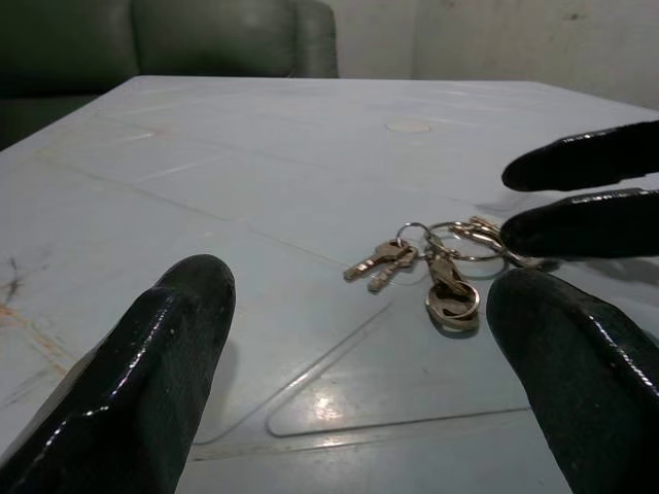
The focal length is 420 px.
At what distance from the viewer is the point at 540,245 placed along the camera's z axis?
7.43 inches

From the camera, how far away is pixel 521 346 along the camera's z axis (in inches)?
3.54

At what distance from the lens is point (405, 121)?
0.488 m

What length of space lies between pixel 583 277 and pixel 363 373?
0.125 m

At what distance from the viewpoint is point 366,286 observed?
0.192 meters

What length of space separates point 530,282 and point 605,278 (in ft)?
0.463

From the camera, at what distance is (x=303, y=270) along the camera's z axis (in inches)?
8.02

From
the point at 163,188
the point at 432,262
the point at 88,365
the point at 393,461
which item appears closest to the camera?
the point at 88,365

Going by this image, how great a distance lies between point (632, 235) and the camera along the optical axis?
0.168 meters

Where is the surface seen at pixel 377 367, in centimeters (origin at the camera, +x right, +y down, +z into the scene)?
(1.6, 4.3, 14.9)

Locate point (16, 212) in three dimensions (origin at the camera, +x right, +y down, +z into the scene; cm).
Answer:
(-19.7, -2.1, 26.1)

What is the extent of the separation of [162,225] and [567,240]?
0.213 metres

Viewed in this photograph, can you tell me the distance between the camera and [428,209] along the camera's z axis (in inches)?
10.45

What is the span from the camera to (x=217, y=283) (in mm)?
93

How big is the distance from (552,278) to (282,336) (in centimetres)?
10.4

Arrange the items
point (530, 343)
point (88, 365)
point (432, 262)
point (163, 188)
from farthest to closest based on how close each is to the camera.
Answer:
point (163, 188) > point (432, 262) > point (530, 343) > point (88, 365)

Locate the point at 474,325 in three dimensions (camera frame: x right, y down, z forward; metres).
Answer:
(0.057, 0.032, 0.167)

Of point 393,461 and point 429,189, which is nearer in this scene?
point 393,461

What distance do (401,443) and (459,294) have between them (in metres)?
0.078

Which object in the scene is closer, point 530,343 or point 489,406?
point 530,343

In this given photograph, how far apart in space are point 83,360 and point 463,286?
0.155 metres

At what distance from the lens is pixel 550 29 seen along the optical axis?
3.032 ft

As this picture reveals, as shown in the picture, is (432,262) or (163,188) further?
(163,188)
